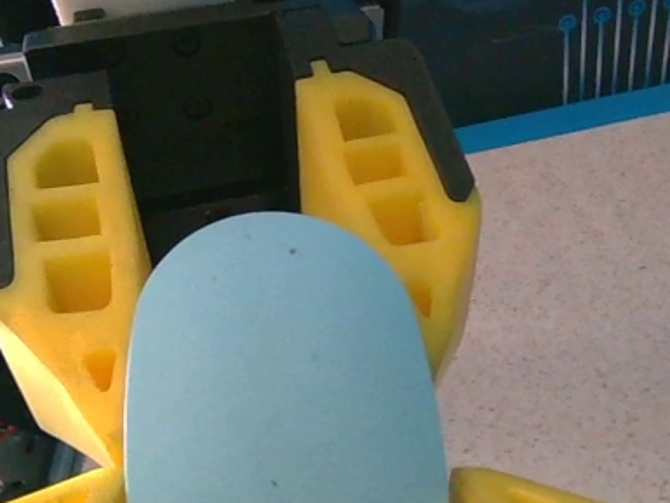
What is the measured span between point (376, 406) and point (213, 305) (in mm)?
25

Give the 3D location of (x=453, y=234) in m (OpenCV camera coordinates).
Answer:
(0.019, -0.003, 0.115)

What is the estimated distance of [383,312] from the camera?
9.3 cm

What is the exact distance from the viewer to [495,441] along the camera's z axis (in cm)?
46.1

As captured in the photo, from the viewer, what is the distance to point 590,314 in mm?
536

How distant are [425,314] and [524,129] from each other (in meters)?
0.717

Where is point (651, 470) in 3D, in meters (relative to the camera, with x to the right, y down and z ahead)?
(0.192, 0.134, 0.427)

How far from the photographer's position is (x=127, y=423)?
0.082 m

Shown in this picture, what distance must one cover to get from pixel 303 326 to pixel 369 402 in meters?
0.013

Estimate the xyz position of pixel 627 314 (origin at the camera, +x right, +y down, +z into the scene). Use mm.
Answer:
(220, 47, 530)

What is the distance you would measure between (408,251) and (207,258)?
0.114 ft

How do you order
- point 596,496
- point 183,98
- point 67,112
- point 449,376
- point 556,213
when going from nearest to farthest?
point 67,112 < point 183,98 < point 596,496 < point 449,376 < point 556,213

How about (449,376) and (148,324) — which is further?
(449,376)

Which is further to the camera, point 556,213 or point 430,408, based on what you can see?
point 556,213

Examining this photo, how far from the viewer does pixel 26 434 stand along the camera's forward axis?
504 mm

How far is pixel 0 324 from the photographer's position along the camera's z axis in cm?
10.0

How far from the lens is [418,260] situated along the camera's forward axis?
112 millimetres

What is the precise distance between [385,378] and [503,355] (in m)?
0.448

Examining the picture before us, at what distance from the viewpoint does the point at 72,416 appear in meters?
0.097

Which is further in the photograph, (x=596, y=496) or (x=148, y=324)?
(x=596, y=496)

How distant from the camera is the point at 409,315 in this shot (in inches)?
3.70

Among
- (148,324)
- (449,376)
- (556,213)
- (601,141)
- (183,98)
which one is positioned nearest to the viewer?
(148,324)

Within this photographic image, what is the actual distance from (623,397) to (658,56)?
0.477 metres
